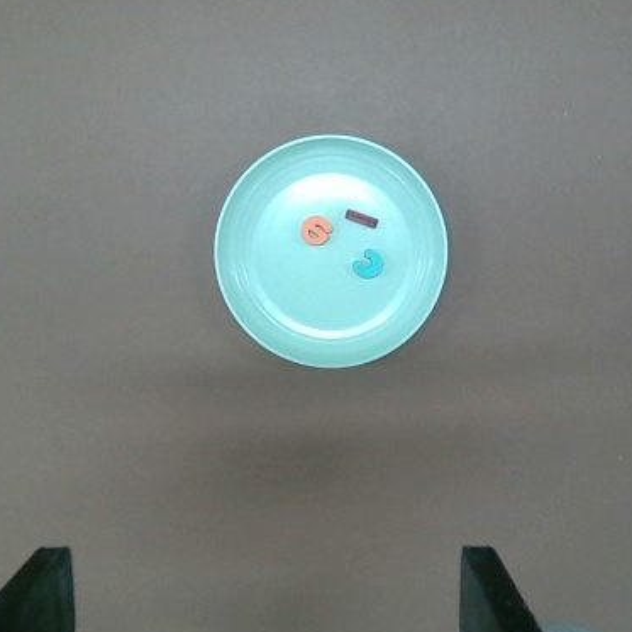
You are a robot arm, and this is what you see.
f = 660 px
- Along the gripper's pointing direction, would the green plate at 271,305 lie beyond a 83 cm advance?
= Nope.
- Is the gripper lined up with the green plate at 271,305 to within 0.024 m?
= Nope.
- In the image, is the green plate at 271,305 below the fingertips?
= Nope.
